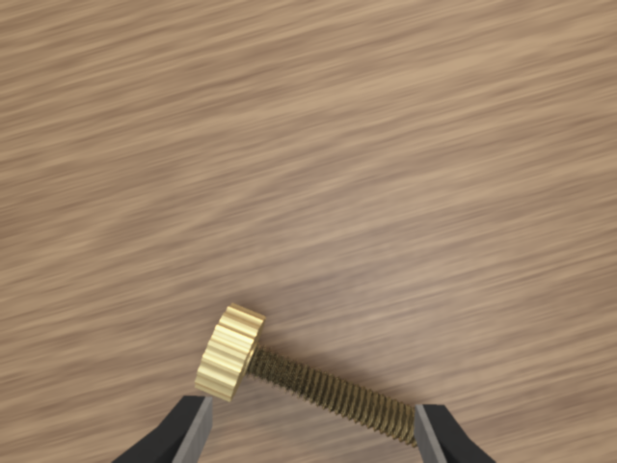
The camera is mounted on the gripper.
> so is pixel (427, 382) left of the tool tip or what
No
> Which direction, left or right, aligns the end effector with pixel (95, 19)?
left
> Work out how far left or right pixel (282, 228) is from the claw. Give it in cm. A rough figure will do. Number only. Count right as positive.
-2
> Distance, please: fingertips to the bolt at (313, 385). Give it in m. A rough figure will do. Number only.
0.11
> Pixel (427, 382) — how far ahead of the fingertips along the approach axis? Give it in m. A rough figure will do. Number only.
0.13
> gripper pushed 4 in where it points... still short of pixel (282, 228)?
Yes
